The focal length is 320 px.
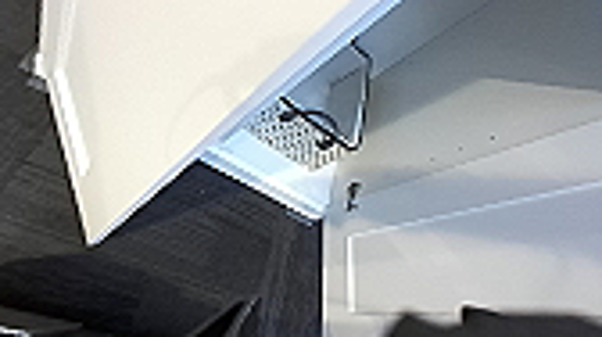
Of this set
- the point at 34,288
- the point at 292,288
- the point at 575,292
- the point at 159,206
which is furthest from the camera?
the point at 292,288

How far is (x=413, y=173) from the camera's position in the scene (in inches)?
30.99

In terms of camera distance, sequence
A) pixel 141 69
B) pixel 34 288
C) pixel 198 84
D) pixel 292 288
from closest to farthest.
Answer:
pixel 198 84 → pixel 141 69 → pixel 34 288 → pixel 292 288

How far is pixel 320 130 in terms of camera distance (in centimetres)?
82.2

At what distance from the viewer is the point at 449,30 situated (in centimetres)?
91.3

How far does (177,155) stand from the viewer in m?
0.265

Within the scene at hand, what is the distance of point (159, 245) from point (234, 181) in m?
0.269

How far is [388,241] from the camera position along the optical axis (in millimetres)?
775

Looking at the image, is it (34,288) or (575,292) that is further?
(34,288)

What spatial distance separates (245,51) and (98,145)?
0.367m

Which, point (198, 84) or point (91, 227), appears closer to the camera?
point (198, 84)

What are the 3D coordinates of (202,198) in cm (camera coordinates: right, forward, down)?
(-24.3, 83.4, 5.5)

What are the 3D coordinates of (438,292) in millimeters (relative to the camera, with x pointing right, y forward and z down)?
(282, 636, 227)

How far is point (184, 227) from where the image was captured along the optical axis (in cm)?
78.1

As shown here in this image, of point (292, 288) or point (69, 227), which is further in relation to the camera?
point (292, 288)

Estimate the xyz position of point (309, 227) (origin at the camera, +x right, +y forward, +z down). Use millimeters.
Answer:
(43, 1038, 161)

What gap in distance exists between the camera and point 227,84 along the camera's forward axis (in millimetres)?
197

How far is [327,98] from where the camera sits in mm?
1123

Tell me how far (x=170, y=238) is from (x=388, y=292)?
52.0 centimetres

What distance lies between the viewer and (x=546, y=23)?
67.8cm

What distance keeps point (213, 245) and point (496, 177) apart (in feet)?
2.126

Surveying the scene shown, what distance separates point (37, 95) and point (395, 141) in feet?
2.775

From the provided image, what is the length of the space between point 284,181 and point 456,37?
61.6 cm
